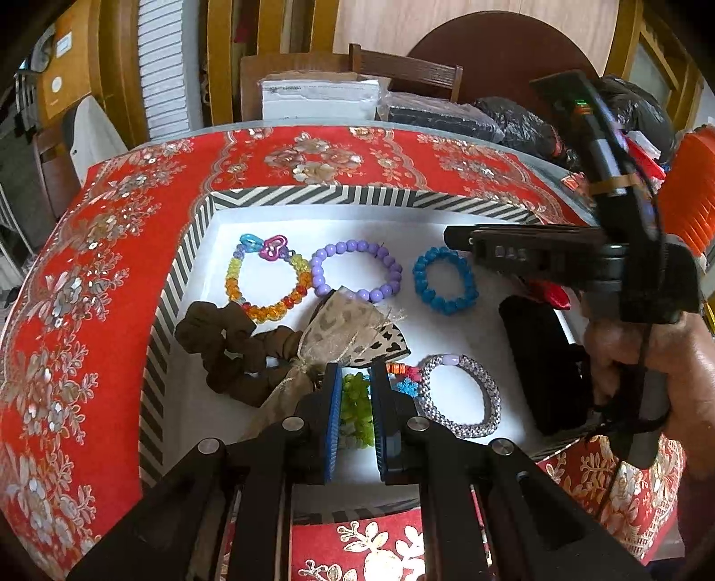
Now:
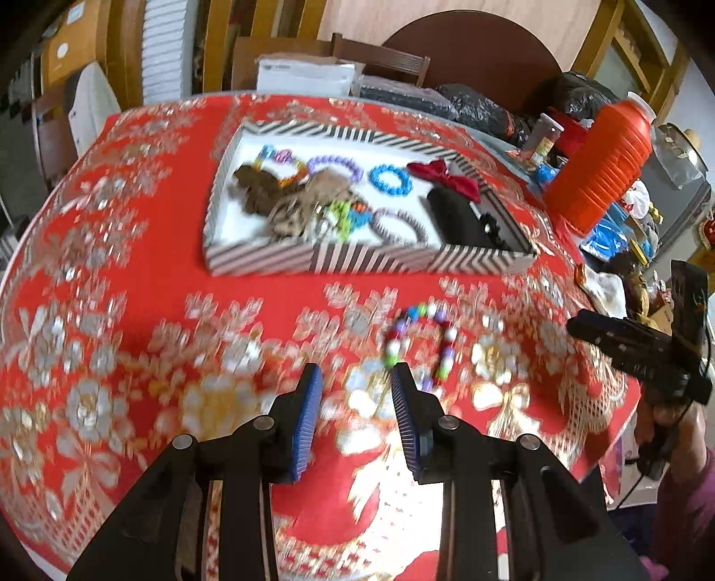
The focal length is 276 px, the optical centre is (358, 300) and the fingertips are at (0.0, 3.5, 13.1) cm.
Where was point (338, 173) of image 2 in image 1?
[359, 299]
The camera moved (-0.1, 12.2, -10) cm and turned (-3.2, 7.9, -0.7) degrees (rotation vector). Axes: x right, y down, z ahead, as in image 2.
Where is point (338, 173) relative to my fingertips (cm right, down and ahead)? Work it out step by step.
Same point in image 1: (359, 299)
Lens distortion: too large to triangulate
Depth ≈ 26.5 cm
Right of the camera ≈ -2.0 cm
Down from the camera ≈ -13.2 cm
From the fingertips = (right, down, depth) - fingertips = (-2.0, -13.2, 26.5) - (0.0, 3.5, 13.1) = (-2.0, -16.7, 13.4) cm
If I closed now, would that point be between the fingertips? no
